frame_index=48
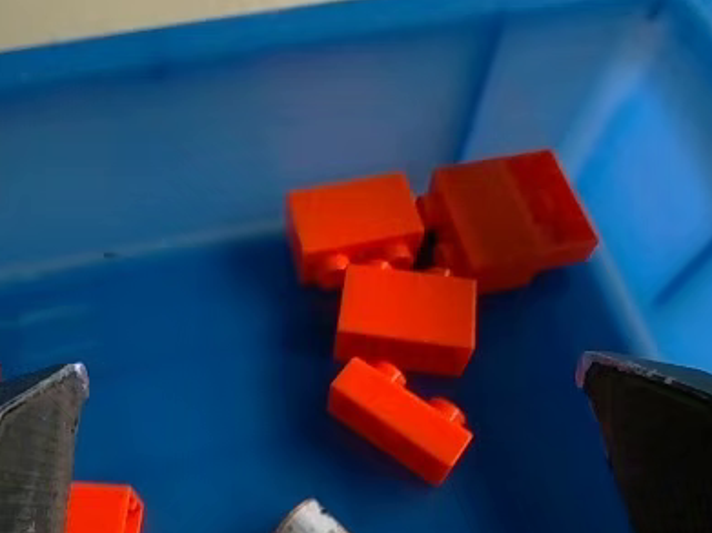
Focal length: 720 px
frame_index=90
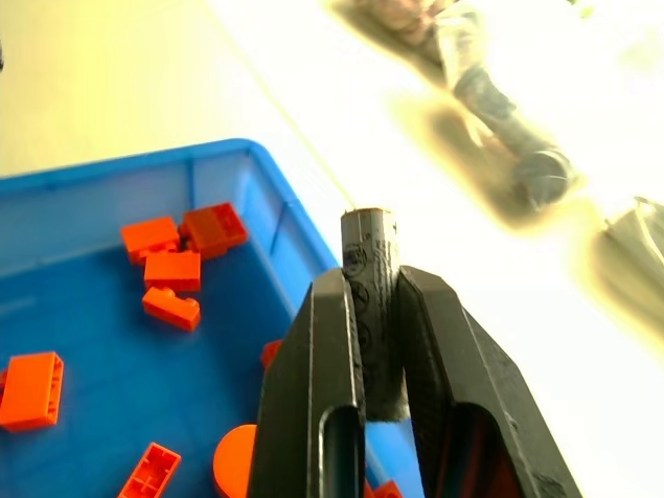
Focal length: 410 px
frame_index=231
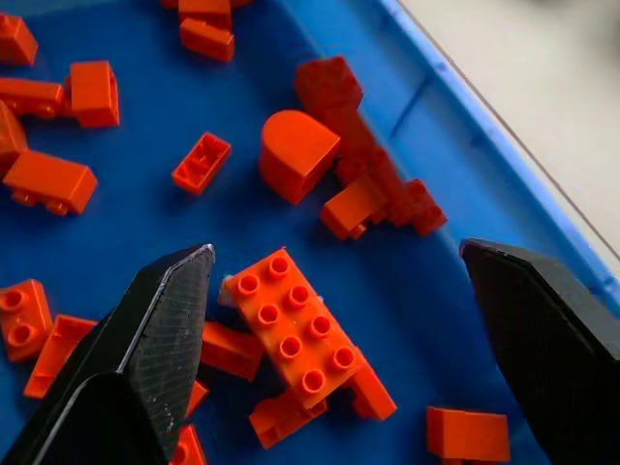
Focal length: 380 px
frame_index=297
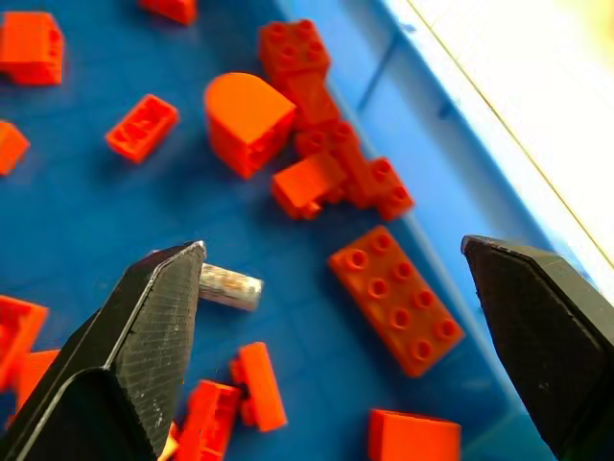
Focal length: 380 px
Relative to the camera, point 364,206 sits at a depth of 18 cm.
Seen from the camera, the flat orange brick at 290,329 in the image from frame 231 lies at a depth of 14 cm.
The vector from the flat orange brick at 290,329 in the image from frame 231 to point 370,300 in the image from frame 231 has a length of 5 cm.
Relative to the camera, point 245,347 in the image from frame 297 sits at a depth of 14 cm.
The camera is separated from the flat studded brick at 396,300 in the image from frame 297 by 16 cm.
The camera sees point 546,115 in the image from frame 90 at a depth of 38 cm.
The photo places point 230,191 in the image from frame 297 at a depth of 18 cm.
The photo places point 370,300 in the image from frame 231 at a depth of 18 cm.
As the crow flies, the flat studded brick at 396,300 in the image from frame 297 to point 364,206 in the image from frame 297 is 5 cm.
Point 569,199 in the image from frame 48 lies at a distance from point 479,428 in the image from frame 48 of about 6 cm.
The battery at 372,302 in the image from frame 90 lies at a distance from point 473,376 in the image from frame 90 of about 3 cm.
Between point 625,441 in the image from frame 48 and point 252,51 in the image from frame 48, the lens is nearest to point 625,441 in the image from frame 48.
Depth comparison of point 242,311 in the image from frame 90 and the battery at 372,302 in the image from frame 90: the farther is point 242,311 in the image from frame 90.
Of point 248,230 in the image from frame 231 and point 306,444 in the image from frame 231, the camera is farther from point 248,230 in the image from frame 231.
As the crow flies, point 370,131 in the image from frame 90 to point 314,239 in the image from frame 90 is 21 cm.
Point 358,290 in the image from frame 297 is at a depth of 16 cm.
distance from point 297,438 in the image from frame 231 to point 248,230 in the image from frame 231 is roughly 9 cm
